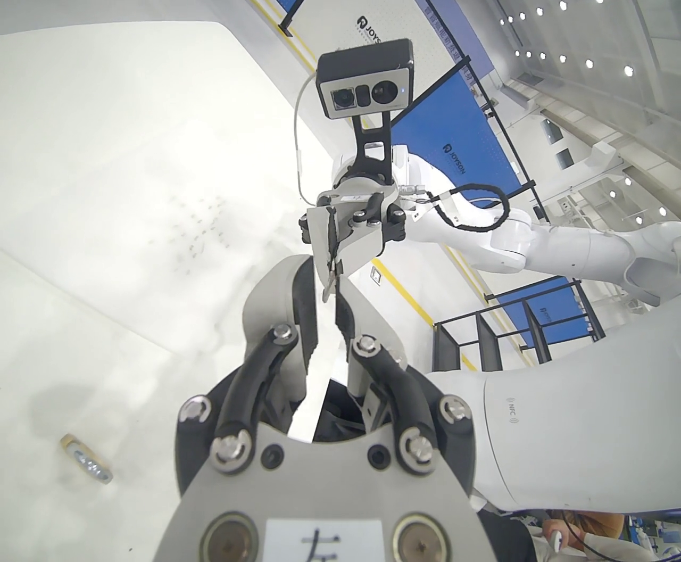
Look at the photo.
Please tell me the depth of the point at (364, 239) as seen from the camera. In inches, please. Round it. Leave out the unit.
7
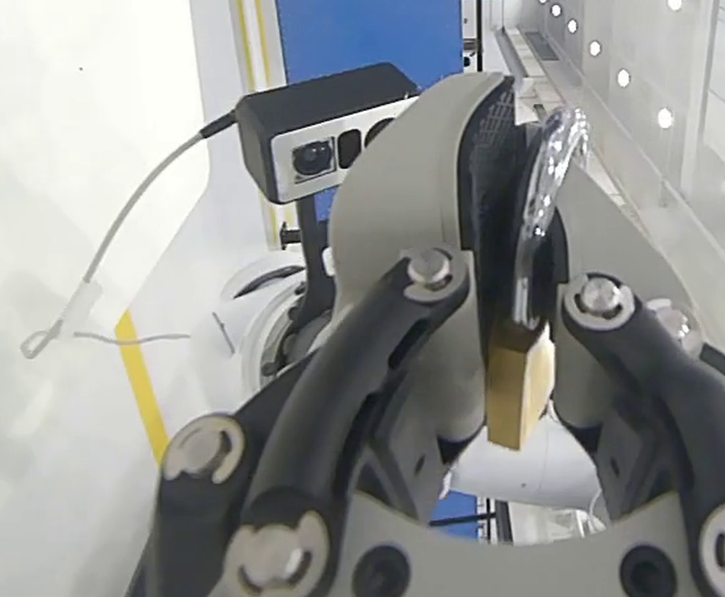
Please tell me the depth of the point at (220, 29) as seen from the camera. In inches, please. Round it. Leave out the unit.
115
